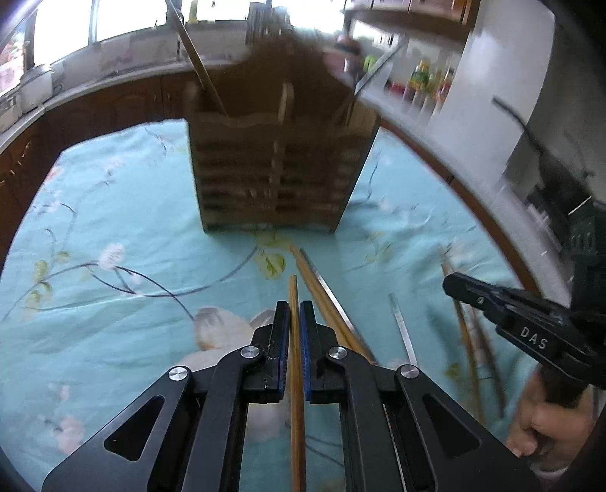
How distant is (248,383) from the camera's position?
2.58 inches

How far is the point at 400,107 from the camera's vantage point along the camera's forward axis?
2.045 feet

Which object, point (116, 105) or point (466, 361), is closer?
point (466, 361)

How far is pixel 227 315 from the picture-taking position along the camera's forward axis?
17.1cm

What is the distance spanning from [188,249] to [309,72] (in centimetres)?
19.8

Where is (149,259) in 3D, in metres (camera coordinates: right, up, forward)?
(-0.132, -0.009, 0.188)

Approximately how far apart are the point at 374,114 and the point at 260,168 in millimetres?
102

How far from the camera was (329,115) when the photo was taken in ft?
0.642

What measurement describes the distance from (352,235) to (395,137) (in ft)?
1.388

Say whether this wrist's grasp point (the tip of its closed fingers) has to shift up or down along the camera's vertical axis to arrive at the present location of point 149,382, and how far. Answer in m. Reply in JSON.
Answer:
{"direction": "down", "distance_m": 0.061}

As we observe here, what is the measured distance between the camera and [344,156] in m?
0.179

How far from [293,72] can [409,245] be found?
0.745ft

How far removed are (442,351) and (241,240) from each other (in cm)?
22.6

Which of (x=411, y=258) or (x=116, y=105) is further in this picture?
(x=116, y=105)

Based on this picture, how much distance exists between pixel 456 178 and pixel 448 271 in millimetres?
295

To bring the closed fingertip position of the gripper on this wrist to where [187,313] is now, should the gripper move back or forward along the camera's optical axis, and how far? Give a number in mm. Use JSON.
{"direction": "forward", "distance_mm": 35}

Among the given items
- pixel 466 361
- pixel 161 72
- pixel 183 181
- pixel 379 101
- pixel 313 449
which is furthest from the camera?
pixel 161 72

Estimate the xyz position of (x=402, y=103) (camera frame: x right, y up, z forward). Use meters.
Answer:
(0.427, 0.560, 0.701)

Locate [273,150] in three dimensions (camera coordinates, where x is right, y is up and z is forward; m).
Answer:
(-0.014, 0.075, 0.166)

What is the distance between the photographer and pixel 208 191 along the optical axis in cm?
18.6

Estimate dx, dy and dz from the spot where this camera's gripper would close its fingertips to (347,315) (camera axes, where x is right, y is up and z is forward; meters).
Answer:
(0.047, -0.021, 0.058)

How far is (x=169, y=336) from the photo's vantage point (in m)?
0.150

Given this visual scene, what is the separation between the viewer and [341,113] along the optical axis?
188 mm

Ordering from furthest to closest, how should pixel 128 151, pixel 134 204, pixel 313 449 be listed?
pixel 128 151
pixel 134 204
pixel 313 449

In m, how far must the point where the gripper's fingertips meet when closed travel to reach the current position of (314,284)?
0.076

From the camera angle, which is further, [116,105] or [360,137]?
[116,105]

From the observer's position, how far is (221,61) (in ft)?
2.694
